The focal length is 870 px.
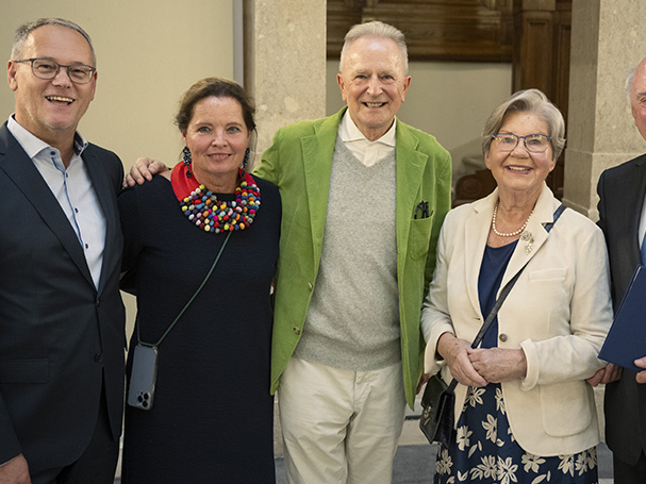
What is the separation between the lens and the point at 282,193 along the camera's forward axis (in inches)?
108

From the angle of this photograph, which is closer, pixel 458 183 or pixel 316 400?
pixel 316 400

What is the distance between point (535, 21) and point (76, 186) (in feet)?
19.2

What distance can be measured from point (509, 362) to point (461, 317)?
23cm

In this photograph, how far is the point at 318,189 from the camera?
2.65m

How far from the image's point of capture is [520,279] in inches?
94.3

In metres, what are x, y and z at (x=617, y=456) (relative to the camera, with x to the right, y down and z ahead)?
(0.85, 0.62, 2.46)

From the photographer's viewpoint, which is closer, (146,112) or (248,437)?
(248,437)

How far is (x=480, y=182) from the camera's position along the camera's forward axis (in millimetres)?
7428

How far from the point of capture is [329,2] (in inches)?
294

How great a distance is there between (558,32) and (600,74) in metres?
3.03

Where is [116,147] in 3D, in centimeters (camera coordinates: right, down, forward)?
(-106, -49, 454)

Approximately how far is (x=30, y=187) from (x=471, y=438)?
136cm

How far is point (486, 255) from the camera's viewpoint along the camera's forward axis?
2494 mm

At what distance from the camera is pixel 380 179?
2.70 m

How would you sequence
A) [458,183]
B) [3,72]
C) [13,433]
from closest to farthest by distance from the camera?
1. [13,433]
2. [3,72]
3. [458,183]

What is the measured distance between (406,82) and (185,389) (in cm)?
115

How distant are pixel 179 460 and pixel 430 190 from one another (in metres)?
1.11

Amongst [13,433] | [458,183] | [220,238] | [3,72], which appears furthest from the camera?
[458,183]

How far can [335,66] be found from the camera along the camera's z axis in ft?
24.8

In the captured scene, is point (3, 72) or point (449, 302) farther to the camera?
point (3, 72)

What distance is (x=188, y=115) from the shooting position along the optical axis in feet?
8.10

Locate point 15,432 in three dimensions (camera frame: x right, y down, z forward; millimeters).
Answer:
(-727, 451, 2101)
